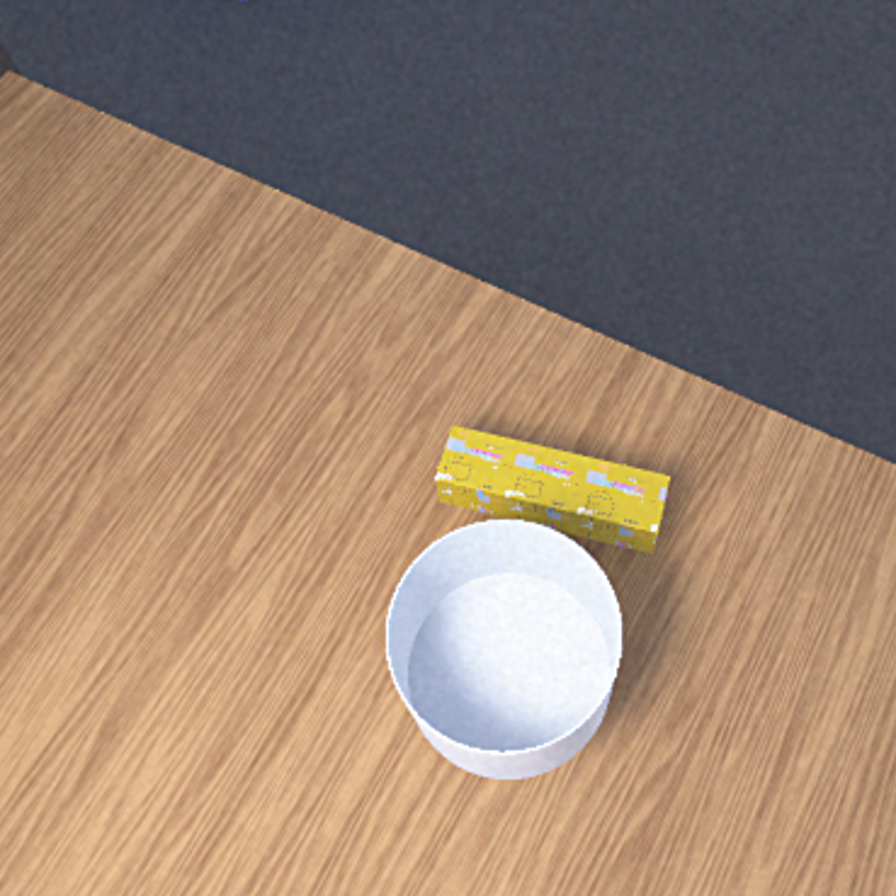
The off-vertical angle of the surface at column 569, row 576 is 1 degree.
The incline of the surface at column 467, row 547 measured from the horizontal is 90 degrees.
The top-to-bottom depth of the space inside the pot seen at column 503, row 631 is 126 mm.
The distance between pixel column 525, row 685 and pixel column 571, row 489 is 167 mm.
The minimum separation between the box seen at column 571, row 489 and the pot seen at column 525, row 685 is 45 mm.
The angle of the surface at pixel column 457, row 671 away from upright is 90 degrees.
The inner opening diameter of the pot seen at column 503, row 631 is 170 mm.
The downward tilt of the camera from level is 65 degrees.
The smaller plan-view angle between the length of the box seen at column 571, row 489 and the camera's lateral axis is 17 degrees.
